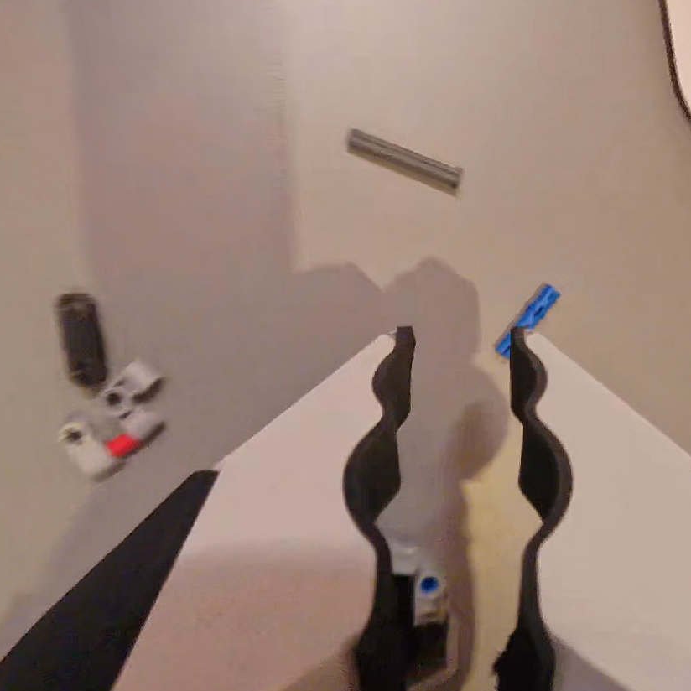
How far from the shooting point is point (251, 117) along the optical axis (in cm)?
18.6

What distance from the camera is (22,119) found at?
18.6cm

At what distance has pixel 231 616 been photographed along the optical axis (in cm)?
7.4

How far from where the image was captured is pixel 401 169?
7.37 inches

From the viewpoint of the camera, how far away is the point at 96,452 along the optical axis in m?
0.184

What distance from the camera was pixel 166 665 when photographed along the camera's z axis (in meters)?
0.069

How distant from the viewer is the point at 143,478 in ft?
0.632
